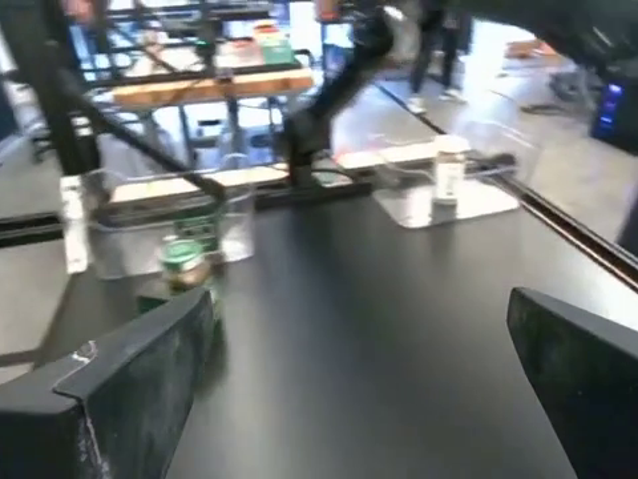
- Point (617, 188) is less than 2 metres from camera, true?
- No.
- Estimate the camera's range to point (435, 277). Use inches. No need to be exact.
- The depth is 23 inches.
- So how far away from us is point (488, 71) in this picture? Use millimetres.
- 4763 millimetres from the camera.
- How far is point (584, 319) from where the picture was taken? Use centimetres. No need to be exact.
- Approximately 8 centimetres.
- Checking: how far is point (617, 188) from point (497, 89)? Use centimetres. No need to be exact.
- That's roughly 220 centimetres.
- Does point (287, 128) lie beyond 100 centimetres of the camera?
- No.
